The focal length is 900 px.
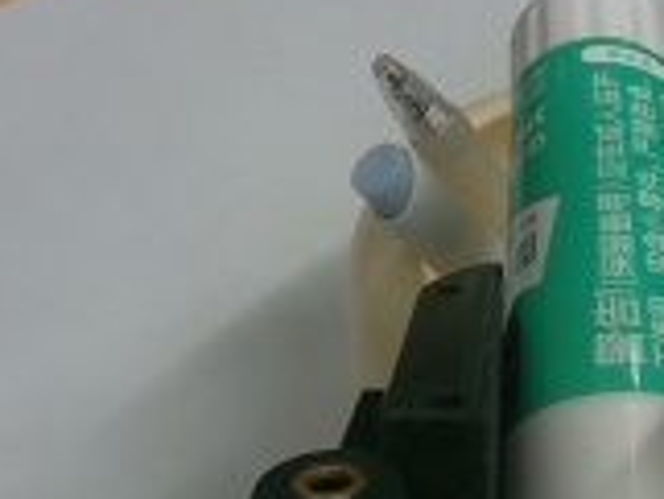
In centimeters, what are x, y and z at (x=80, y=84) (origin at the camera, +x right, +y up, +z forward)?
(-8.0, 5.4, 32.6)

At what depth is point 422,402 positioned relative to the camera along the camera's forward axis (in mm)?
76

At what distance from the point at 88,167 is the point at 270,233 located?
0.202 feet

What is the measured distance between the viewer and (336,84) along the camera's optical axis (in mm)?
325

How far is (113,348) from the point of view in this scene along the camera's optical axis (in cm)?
27.0

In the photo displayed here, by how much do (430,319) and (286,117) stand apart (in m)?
0.232

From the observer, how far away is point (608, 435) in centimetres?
8.4

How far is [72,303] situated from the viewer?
0.279 metres

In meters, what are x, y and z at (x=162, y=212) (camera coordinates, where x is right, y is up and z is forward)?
(-0.050, 0.011, 0.296)

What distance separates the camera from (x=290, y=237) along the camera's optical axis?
0.290 m

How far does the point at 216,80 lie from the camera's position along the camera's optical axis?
32.7 centimetres

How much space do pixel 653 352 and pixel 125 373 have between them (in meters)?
0.199

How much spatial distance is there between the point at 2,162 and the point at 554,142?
0.230m

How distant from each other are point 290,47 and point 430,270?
186 millimetres

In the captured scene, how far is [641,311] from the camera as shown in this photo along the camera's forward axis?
91 millimetres

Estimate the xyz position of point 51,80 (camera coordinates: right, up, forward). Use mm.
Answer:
(-89, 55, 327)

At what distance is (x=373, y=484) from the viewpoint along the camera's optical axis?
0.235 ft

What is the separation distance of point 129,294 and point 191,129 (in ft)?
0.212
